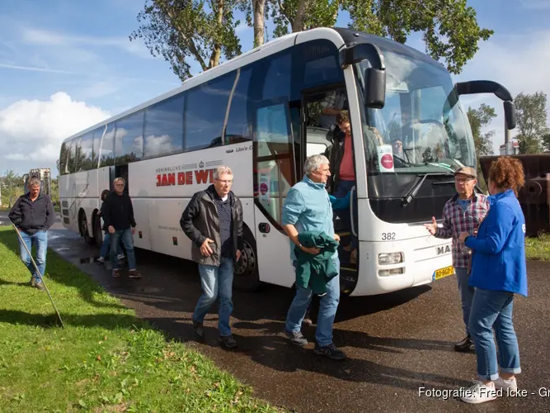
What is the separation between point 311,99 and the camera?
5588mm

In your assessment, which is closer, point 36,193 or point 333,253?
point 333,253

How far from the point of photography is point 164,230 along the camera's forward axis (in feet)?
29.0

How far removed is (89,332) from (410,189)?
12.9 feet

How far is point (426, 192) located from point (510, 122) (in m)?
2.43

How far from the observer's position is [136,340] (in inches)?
189

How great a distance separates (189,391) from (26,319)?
10.5 feet

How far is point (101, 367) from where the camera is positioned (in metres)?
4.12

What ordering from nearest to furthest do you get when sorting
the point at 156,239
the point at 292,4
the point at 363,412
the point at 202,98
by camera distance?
1. the point at 363,412
2. the point at 202,98
3. the point at 156,239
4. the point at 292,4

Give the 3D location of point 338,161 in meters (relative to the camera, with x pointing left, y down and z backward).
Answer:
(-0.76, -0.54, -5.41)

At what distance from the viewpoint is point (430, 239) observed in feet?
17.0

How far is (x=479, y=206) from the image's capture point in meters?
4.11

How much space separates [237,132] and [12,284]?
4.70 m

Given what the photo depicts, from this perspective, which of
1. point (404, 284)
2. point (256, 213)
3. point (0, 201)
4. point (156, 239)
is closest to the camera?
point (404, 284)

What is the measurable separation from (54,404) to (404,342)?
11.0 ft

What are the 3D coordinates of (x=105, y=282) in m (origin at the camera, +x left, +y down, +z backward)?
(3.11, 1.39, -8.27)

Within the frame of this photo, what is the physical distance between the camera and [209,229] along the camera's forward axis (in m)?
4.65

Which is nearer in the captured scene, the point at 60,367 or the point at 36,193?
the point at 60,367

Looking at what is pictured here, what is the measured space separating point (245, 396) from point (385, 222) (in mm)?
2285

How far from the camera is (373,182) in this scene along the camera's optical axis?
15.9ft

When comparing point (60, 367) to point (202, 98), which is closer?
point (60, 367)

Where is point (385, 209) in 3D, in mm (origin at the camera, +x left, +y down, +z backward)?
(-1185, 31, -4830)

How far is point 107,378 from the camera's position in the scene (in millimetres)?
3878
